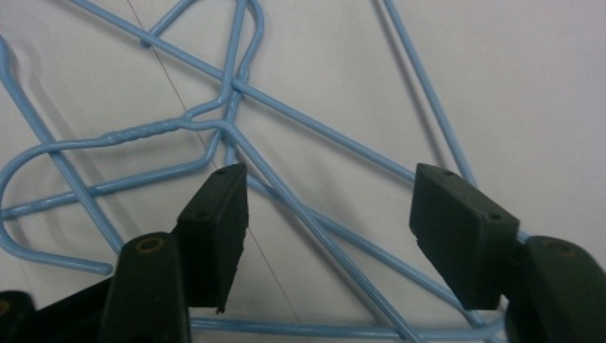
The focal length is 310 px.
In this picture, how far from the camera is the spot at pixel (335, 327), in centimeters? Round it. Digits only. 13
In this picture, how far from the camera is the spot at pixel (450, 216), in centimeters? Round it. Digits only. 8
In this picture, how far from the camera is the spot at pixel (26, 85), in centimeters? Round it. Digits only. 15
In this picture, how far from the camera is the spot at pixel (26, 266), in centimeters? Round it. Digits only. 13
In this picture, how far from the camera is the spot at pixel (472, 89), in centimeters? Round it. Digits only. 17
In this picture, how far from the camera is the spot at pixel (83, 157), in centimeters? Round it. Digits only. 14
